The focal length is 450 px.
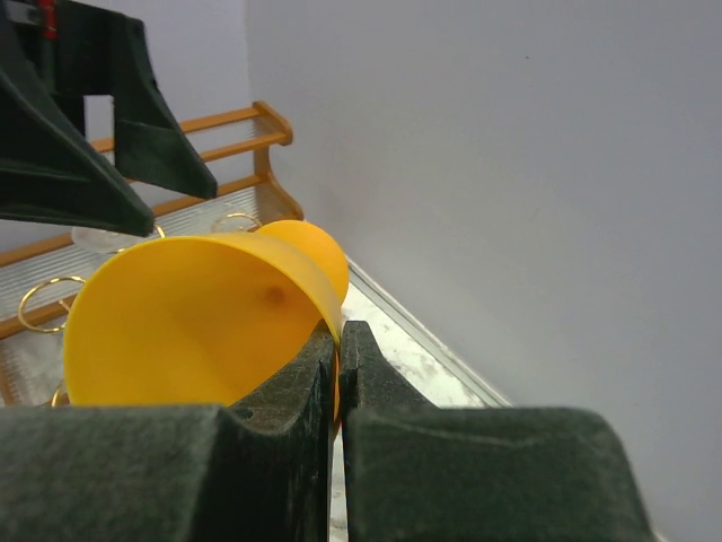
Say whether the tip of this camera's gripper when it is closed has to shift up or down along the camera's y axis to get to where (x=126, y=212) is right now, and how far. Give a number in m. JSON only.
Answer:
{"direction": "up", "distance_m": 0.049}

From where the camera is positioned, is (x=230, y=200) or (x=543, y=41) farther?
(x=230, y=200)

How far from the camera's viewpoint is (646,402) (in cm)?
57.9

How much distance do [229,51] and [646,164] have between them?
2.483 feet

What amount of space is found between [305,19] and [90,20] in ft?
1.847

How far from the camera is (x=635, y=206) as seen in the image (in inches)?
19.23

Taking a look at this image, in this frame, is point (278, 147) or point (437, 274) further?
point (278, 147)

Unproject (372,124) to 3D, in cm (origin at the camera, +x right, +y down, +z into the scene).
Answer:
(1.6, -24.4, 73.1)

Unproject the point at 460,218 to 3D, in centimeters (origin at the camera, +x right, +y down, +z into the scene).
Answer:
(14.9, -8.3, 68.0)

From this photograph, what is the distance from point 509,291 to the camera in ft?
2.202

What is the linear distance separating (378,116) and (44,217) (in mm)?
573

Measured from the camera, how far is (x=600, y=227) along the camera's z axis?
527 mm

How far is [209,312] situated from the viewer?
0.179 meters

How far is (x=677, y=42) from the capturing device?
403 mm

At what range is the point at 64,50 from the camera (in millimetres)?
244

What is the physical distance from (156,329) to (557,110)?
0.501 meters

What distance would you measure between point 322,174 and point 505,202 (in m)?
0.410

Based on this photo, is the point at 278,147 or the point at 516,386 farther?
the point at 278,147

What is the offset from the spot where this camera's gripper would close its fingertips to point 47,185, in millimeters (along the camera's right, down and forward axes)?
(-148, -61, 67)

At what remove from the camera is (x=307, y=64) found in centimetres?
78.4

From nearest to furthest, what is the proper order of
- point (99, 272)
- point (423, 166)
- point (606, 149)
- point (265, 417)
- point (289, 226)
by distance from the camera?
point (265, 417)
point (99, 272)
point (289, 226)
point (606, 149)
point (423, 166)

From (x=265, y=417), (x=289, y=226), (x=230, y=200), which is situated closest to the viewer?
(x=265, y=417)

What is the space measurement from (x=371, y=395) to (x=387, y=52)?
66.3 cm

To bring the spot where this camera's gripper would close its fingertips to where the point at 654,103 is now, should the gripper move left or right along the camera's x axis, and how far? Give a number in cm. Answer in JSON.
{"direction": "right", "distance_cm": 29.6}

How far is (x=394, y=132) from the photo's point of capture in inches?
27.74

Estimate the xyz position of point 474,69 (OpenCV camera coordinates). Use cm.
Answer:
(14.1, -25.8, 55.9)

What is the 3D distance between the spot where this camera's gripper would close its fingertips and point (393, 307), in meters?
0.726
